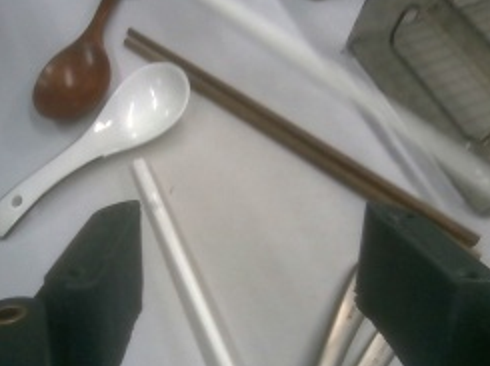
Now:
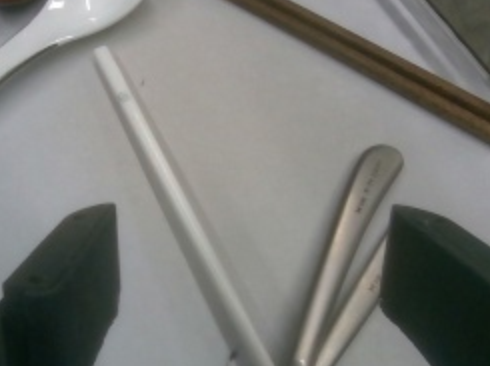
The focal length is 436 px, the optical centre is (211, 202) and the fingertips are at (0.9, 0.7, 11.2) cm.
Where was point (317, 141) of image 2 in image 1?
[316, 250]
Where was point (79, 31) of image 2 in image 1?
[122, 145]
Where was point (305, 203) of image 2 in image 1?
[304, 304]
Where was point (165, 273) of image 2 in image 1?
[180, 360]
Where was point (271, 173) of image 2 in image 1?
[276, 276]
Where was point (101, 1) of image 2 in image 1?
[141, 120]
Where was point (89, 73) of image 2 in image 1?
[126, 179]
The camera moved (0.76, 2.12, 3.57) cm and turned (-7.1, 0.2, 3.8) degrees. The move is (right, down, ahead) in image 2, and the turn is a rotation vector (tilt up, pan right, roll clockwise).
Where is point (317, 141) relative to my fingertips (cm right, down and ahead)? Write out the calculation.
Same point in image 1: (316, 250)
Lens distortion: small
With the camera's turn undone = (316, 250) rotated by (7.1, -0.2, -3.8) degrees = (315, 189)
Parallax in y = 189 - 141 = 48 px
Pixels from centre = 189 - 202 = -13 px
Depth = (focal length * move down - pixels from centre * move ahead) / parallax = (436 * 2.12 - (-13) * 3.57) / 48 = (924.32 - (-46.41)) / 48 = 970.73 / 48 = 20.2 cm
Right of the camera = (x - centre x) * depth / focal length = (317 - 211) * 20.2 / 436 = 4.9 cm
Down from the camera = (y - centre y) * depth / focal length = (141 - 202) * 20.2 / 436 = -2.8 cm
Offset = (right, down, depth) - fingertips = (4.9, -2.8, 20.2) - (0.9, 0.7, 11.2) = (4.0, -3.5, 9.0) cm
Is that point where the fingertips would close? no
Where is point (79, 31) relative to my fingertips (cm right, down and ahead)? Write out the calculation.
Same point in image 1: (122, 145)
Lens distortion: small
With the camera's turn undone = (122, 145) rotated by (7.1, -0.2, -3.8) degrees = (113, 95)
Parallax in y = 95 - 31 = 64 px
Pixels from centre = 95 - 202 = -107 px
Depth = (focal length * move down - pixels from centre * move ahead) / parallax = (436 * 2.12 - (-107) * 3.57) / 64 = (924.32 - (-381.99)) / 64 = 1306.31 / 64 = 20.4 cm
Right of the camera = (x - centre x) * depth / focal length = (79 - 211) * 20.4 / 436 = -6.2 cm
Down from the camera = (y - centre y) * depth / focal length = (31 - 202) * 20.4 / 436 = -8.0 cm
Offset = (right, down, depth) - fingertips = (-6.2, -8.0, 20.4) - (0.9, 0.7, 11.2) = (-7.1, -8.7, 9.2) cm
Is that point where the fingertips would close? no
